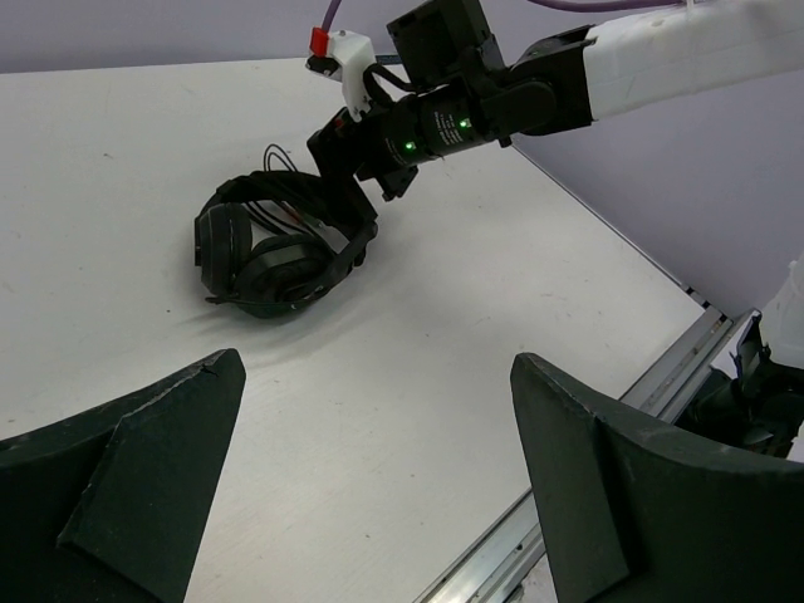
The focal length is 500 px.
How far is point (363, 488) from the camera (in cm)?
39.0
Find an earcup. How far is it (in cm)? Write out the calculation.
Position in the image: (221, 226)
Edges: (224, 204), (224, 294)
Span in pixels = 294 − 204 = 90 px
Real span ≈ 7.8 cm
Distance from the camera = focal length × real span ÷ span in pixels = 500 × 7.8 ÷ 90 = 43.3 cm
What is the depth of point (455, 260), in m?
0.60
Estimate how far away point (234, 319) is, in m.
0.45
